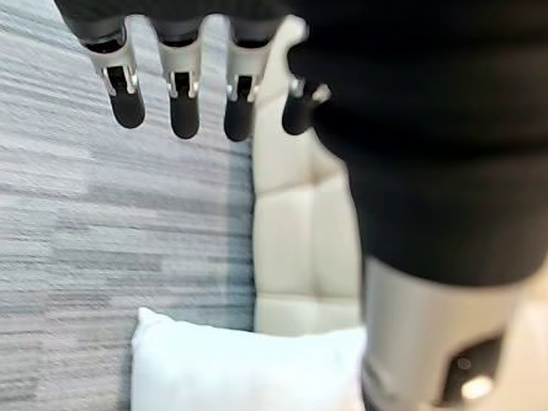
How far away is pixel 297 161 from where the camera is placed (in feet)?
2.397

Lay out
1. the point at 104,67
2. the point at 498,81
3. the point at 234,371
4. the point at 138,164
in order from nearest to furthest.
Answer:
the point at 498,81, the point at 104,67, the point at 234,371, the point at 138,164

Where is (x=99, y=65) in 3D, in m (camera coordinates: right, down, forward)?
(-0.066, -0.052, 0.139)

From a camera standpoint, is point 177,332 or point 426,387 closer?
point 426,387

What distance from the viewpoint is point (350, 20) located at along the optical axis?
0.051 metres

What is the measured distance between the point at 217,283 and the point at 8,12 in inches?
22.44

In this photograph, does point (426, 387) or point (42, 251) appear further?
point (42, 251)

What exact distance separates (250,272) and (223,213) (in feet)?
0.433

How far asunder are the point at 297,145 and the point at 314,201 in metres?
0.124

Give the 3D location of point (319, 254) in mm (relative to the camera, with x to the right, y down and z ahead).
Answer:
(74, 81, 648)

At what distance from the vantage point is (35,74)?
1.900ft

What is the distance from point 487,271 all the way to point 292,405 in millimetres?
461

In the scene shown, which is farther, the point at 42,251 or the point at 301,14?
the point at 42,251

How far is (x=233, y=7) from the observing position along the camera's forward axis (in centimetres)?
8.3

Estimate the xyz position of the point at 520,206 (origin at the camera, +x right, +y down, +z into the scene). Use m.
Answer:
(0.030, 0.000, 0.050)

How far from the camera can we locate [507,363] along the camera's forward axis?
0.544 metres

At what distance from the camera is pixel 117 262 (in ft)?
2.031

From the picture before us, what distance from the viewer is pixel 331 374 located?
450 mm

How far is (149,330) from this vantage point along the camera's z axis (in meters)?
0.627

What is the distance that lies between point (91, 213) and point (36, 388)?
0.855 feet

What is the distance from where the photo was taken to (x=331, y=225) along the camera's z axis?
2.072 feet

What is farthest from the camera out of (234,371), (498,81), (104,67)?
(234,371)

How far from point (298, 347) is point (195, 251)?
29.1 centimetres
